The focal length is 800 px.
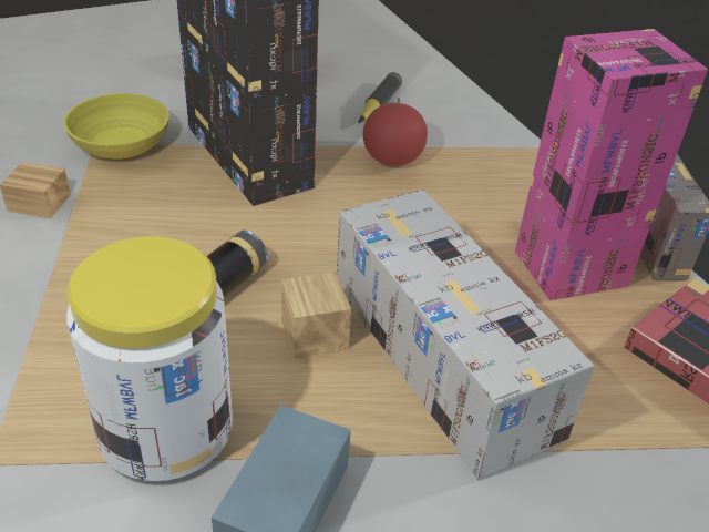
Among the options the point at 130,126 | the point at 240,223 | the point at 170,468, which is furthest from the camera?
the point at 130,126

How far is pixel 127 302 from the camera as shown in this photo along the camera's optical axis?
1.362ft

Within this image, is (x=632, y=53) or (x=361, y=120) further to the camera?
(x=361, y=120)

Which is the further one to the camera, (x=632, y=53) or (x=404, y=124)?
(x=404, y=124)

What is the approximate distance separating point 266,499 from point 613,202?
322 mm

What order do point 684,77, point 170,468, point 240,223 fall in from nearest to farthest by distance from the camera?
point 170,468 → point 684,77 → point 240,223

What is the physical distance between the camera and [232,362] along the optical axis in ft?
1.836

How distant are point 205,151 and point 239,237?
0.597 ft

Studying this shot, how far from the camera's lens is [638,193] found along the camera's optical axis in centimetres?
57.7

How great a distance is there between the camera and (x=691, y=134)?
211.5 cm

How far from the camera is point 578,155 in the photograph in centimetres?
55.4

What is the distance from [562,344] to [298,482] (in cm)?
17.9

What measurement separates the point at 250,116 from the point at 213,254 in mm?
122

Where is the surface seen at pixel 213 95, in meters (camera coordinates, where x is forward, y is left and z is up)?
(0.702, 0.124, 0.149)

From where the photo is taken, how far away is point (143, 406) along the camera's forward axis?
0.433 m

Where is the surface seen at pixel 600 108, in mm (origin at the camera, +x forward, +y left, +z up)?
(520, -160, 102)

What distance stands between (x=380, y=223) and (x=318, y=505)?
0.681 feet

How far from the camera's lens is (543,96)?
7.323 ft

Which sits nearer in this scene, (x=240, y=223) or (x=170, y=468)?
(x=170, y=468)

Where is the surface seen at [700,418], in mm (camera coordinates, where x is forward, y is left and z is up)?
(543, -235, -103)

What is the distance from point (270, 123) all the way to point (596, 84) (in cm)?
26.4

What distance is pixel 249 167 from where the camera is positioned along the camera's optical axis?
67.7 centimetres

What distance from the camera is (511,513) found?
0.480 m
